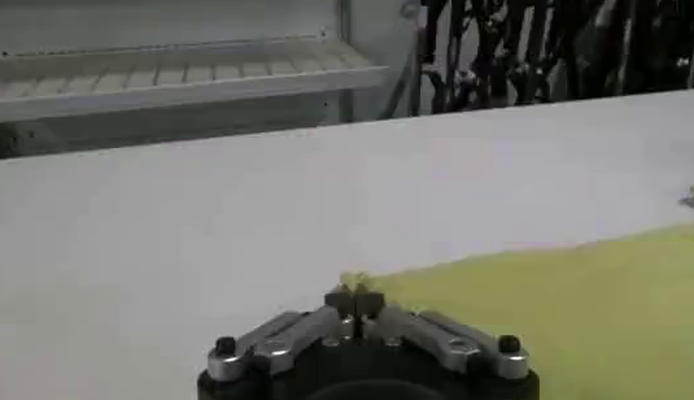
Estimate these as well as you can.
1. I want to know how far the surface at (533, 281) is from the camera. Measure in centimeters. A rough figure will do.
Approximately 25 cm.
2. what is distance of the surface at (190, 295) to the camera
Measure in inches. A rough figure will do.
Approximately 9 in.
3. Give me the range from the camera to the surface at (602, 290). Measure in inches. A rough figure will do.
Approximately 9 in.
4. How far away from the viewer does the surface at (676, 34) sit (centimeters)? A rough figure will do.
Approximately 122 cm.
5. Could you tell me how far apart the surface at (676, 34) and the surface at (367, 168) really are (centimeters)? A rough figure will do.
Approximately 131 cm.
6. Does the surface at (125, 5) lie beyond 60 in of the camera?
No.
